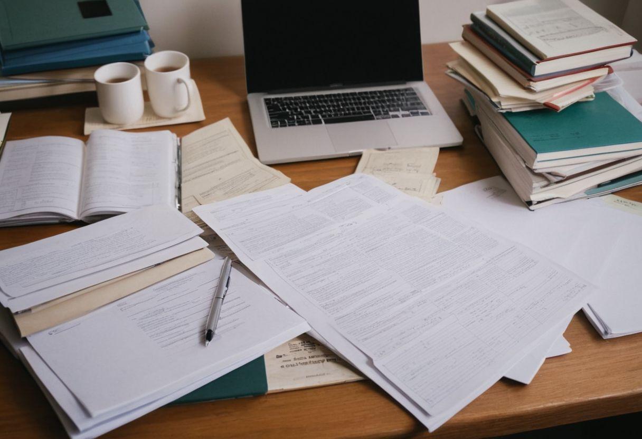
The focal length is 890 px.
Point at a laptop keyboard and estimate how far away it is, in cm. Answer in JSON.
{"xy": [343, 107], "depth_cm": 139.7}
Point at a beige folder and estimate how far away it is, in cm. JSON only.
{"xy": [104, 293], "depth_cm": 100.8}
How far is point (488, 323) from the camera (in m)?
1.00
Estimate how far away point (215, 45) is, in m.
1.60
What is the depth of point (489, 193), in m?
1.25
